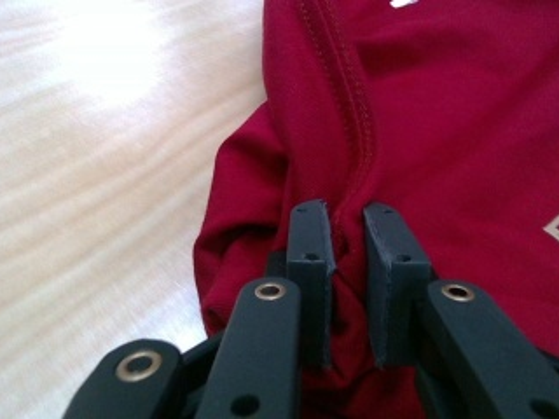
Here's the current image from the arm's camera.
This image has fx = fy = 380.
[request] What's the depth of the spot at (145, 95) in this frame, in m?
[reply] I'd estimate 0.174 m.
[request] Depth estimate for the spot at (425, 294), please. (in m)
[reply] 0.068 m, roughly.
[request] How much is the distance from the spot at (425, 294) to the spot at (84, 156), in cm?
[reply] ~14.1 cm
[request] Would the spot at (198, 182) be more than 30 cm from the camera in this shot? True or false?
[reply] False.
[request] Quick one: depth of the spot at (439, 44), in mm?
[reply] Close to 174 mm.
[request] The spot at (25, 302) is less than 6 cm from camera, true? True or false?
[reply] False.
